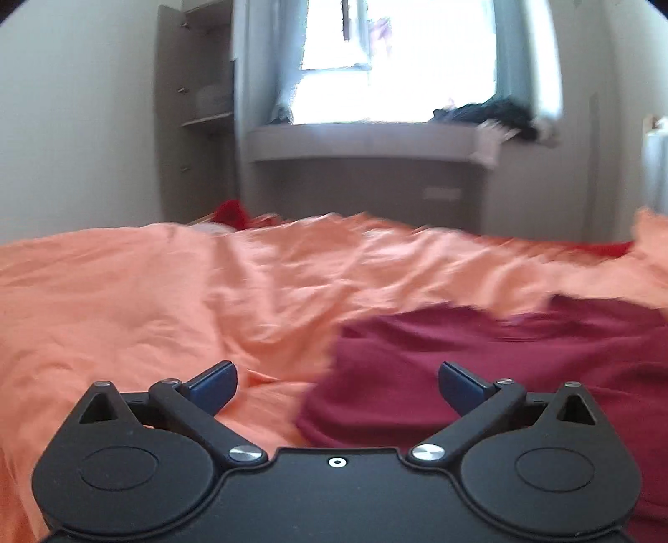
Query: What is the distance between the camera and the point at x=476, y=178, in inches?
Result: Approximately 67.3 in.
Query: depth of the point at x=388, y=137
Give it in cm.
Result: Roughly 152.7 cm.
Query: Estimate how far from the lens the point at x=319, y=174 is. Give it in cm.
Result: The camera is 211.5 cm from the point at x=319, y=174.
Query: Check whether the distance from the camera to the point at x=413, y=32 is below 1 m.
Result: no
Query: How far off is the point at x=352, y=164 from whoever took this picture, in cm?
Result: Depth: 205.6 cm.
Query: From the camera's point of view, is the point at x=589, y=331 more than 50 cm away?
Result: no
